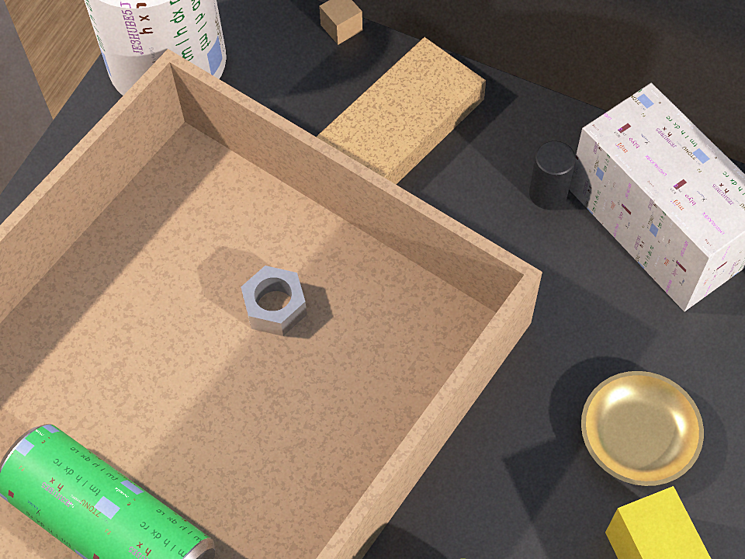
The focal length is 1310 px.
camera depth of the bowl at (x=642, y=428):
837 millimeters.
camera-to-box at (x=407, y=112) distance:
925 millimeters.
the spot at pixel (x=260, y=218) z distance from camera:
913 millimeters.
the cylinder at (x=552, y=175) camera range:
875 millimeters.
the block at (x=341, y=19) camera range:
966 millimeters.
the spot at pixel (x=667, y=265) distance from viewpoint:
861 millimeters.
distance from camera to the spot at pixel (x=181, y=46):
897 millimeters.
